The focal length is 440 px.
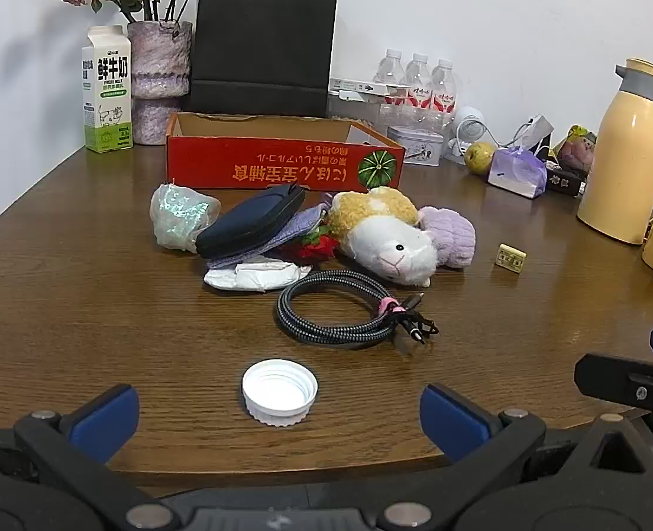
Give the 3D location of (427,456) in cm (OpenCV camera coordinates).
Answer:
(5.9, 10.5, 22.6)

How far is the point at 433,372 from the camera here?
0.962ft

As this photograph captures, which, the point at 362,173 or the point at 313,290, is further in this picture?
the point at 362,173

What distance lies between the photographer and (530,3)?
0.885 meters

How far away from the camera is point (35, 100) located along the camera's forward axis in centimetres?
77.4

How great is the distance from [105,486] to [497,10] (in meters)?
1.147

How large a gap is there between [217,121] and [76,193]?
1.019ft

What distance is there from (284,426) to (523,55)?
108.1cm

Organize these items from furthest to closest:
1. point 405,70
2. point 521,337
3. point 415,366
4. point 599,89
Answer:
point 599,89
point 405,70
point 521,337
point 415,366

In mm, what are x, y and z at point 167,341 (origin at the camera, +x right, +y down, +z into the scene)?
(-107, 52, 281)

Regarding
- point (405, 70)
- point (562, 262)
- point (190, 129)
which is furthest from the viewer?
point (405, 70)

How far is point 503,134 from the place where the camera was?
3.398ft

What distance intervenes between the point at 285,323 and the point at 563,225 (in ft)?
1.875

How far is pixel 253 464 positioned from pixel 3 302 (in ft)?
0.812

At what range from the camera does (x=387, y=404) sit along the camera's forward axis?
0.260 metres

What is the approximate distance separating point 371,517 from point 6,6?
1.106 metres

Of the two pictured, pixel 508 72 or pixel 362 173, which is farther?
pixel 508 72

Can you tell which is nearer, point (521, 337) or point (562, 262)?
point (521, 337)

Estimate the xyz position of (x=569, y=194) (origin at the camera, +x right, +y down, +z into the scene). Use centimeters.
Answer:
(56.2, -16.4, 89.5)

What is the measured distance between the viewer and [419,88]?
90.5 cm

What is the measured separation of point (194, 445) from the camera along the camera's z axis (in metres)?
0.210

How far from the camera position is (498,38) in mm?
919

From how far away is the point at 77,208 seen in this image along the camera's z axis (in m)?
0.469
